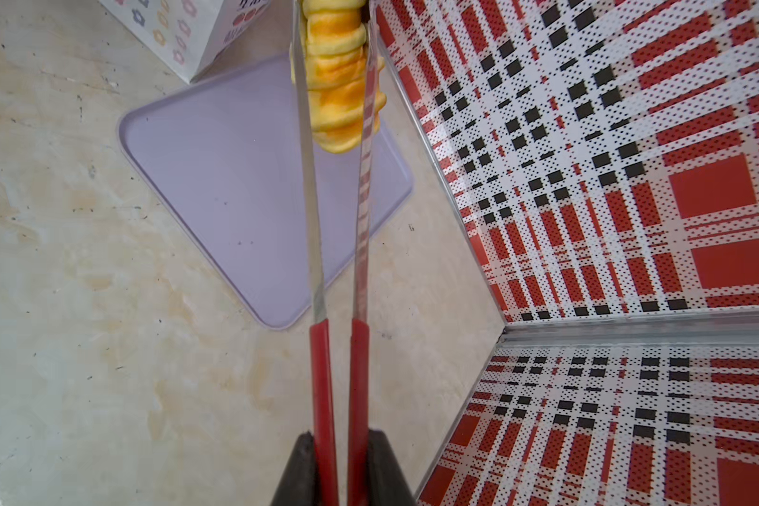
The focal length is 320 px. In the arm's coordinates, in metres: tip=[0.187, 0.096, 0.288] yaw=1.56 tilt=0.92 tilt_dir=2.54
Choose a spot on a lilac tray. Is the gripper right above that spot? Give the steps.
Lilac tray: pixel (210, 143)
Where the gripper would land: (167, 396)
Error right in the picture ≈ 0.009 m
Error up in the picture ≈ 0.260 m
Picture right, in the arm's axes = (cos(yaw), sin(yaw)) = (cos(1.56), sin(1.56)) = (0.011, 1.000)
Picture up, in the arm's axes = (-sin(yaw), cos(yaw)) = (-1.000, 0.011)
Move = error right · picture right + error up · picture up = 0.009 · (0.011, 1.000) + 0.260 · (-1.000, 0.011) = (-0.260, 0.012) m
New position = tip + move = (0.187, 0.096) + (-0.260, 0.012) = (-0.073, 0.108) m
Length of the move = √((-0.260)² + 0.012²) = 0.260 m
Lined up (within 0.02 m)? 0.260 ≥ 0.02, so no
